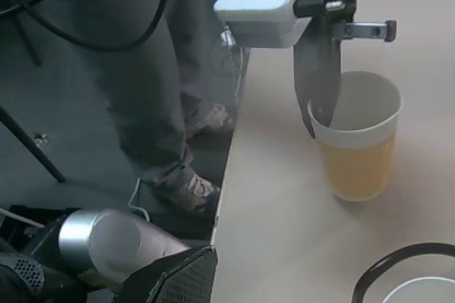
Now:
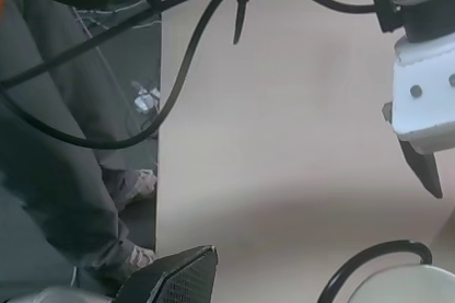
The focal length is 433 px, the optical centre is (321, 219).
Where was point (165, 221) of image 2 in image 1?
[234, 164]
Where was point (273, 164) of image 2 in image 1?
hidden
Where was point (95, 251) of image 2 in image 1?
[160, 166]
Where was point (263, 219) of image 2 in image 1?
[323, 183]
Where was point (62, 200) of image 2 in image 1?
[141, 115]
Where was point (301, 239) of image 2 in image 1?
[355, 210]
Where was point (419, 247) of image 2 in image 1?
out of view
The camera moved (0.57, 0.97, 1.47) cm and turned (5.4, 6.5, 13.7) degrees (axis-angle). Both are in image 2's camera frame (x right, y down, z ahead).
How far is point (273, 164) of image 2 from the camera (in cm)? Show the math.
Same point in image 1: hidden, so can't triangulate
Estimated depth ~ 41.5 cm
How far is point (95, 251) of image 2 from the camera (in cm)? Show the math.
Same point in image 1: (160, 166)
Lens distortion: small
Without the rotation = (160, 166) rotated by (-5.4, -6.5, -13.7) degrees = (99, 253)
Disparity in x = 99 - 95 = 4 px, too small to triangulate
Estimated depth ~ 108.5 cm
